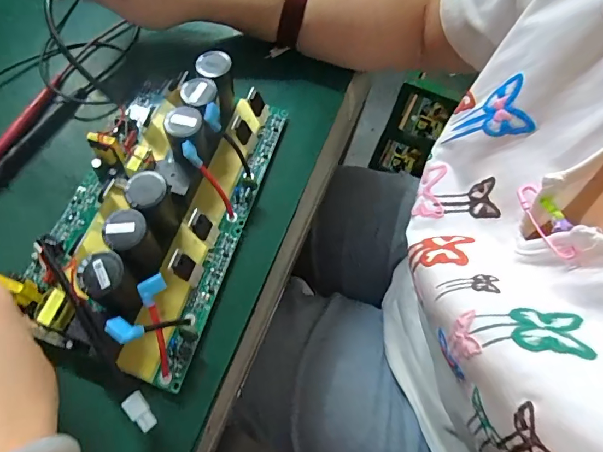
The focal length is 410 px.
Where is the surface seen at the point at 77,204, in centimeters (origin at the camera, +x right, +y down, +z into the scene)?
(-17.9, -1.7, 30.3)

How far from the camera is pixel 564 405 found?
6.91 inches

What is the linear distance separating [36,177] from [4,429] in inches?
9.23

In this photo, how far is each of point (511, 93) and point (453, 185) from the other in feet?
0.24

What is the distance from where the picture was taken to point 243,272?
1.009 feet

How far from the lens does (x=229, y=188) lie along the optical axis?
1.070 feet

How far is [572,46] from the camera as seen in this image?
0.25 meters

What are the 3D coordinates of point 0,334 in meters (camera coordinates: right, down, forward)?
(-0.135, 0.049, 0.171)

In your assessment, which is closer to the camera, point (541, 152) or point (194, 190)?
point (541, 152)

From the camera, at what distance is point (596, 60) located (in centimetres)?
25.3

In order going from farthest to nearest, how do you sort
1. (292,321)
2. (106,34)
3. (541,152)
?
(292,321) → (106,34) → (541,152)

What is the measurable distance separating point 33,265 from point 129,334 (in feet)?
0.40

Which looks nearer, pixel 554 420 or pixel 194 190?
pixel 554 420

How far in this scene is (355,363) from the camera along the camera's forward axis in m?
0.43

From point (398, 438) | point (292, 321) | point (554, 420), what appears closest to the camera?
point (554, 420)

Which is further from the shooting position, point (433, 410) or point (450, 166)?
point (433, 410)

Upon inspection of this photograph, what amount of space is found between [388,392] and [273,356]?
12.0 cm

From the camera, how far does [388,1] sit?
36.5 centimetres

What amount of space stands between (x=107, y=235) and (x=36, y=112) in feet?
0.57

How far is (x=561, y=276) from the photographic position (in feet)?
0.78

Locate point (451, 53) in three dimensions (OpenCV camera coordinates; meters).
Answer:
(0.131, -0.155, 0.371)

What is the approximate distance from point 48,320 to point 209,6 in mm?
285

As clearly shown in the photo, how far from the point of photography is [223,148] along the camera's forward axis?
1.096 ft
